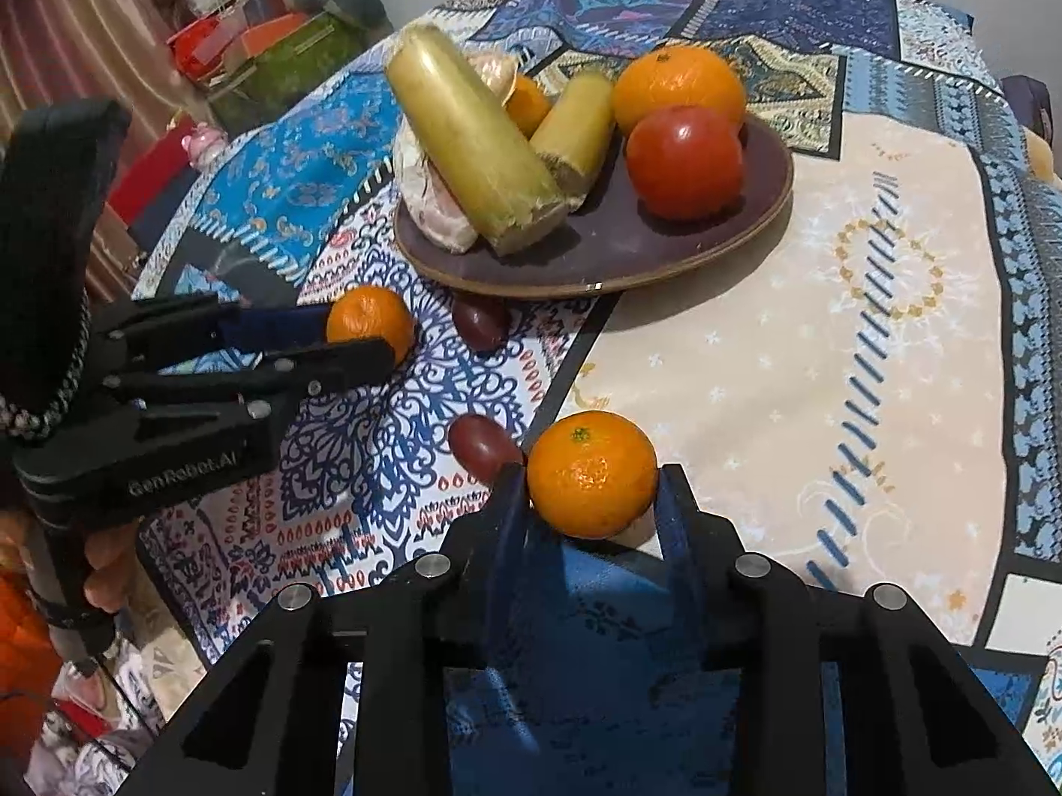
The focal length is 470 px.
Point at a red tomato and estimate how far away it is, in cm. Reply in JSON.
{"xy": [681, 151], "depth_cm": 15.6}
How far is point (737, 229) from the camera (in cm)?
16.1
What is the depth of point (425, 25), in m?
0.155
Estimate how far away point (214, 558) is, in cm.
14.1
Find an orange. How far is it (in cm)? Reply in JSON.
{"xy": [594, 467], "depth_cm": 10.8}
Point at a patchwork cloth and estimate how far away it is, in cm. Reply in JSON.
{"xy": [915, 388], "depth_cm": 14.0}
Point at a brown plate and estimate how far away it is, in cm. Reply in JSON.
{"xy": [610, 247], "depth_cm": 18.5}
